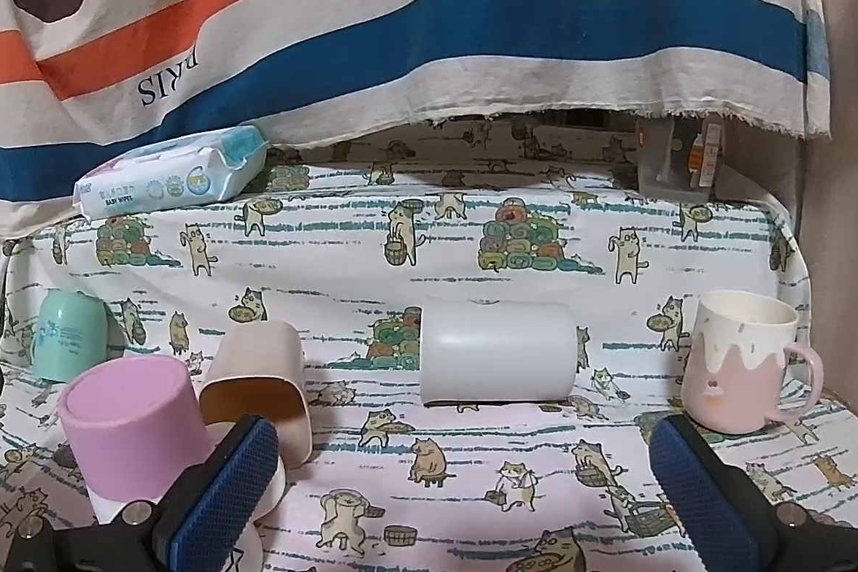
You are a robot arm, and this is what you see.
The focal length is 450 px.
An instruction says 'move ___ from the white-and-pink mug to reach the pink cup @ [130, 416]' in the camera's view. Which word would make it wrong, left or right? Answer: Right
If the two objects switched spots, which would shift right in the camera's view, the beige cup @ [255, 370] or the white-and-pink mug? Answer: The beige cup
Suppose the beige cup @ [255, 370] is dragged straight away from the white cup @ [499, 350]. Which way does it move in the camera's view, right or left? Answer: Left
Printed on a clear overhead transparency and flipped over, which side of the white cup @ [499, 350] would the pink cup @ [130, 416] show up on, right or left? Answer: Right
